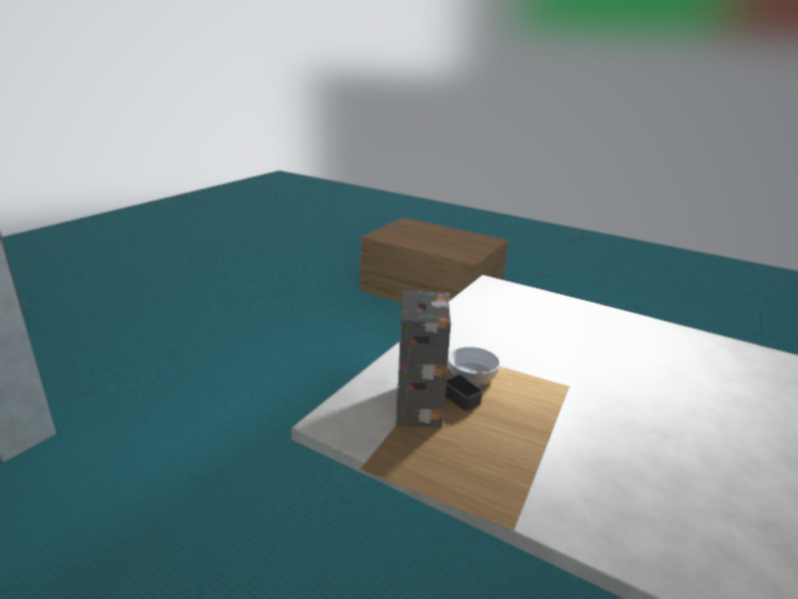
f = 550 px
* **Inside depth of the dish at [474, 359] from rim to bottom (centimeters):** 3.6cm
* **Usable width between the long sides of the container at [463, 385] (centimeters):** 4.4cm
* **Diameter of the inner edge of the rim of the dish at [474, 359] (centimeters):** 10.8cm
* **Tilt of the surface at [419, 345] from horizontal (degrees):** 90°
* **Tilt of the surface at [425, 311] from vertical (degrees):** 90°
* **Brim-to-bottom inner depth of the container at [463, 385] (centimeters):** 3.0cm
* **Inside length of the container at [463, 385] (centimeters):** 6.9cm
